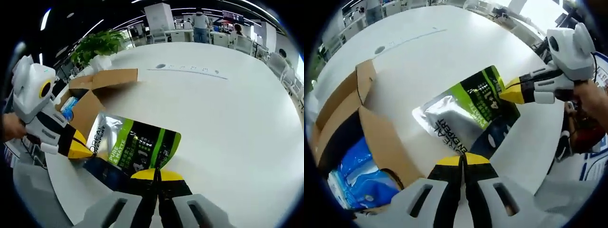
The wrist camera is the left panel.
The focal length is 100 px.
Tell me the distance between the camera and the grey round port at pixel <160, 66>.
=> 14.0 in
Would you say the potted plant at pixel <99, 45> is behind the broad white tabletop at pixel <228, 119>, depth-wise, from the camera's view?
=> yes
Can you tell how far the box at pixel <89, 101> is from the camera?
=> 7.1 in
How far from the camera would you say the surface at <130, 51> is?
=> 30.3 in
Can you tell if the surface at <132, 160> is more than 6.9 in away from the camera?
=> no
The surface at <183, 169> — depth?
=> 5.3 in
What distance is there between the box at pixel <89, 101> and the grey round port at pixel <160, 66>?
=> 11.7 in
